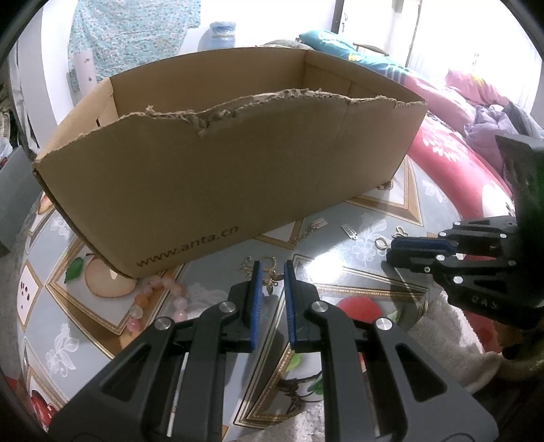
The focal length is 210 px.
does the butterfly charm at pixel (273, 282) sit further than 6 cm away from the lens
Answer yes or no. Yes
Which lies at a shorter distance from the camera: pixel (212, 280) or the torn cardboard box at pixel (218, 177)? The torn cardboard box at pixel (218, 177)
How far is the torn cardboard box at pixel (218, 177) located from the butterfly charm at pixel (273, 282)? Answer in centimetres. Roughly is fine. 8 cm
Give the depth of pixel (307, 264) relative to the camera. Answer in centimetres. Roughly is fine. 15 cm
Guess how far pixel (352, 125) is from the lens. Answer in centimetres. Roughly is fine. 12 cm
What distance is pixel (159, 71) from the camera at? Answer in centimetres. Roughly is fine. 19 cm
